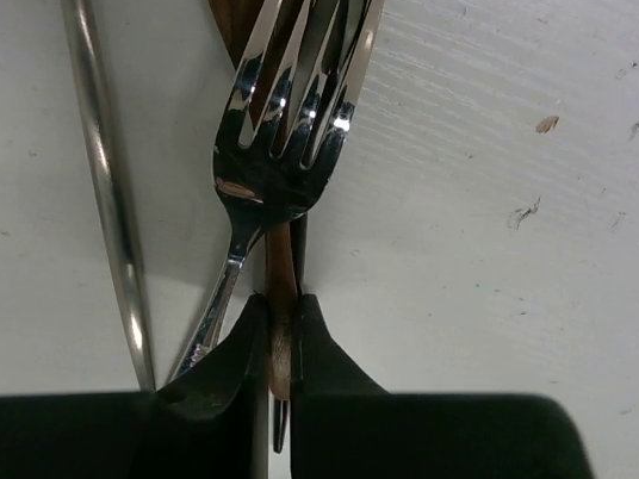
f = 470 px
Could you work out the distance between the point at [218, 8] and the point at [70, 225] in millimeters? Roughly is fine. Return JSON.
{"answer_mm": 74}
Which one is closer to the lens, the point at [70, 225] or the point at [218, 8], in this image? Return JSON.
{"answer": "point at [218, 8]"}
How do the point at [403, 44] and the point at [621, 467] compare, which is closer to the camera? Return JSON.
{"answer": "point at [403, 44]"}
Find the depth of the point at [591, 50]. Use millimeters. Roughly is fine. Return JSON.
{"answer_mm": 114}
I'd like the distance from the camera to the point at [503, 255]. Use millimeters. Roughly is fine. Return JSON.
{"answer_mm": 148}
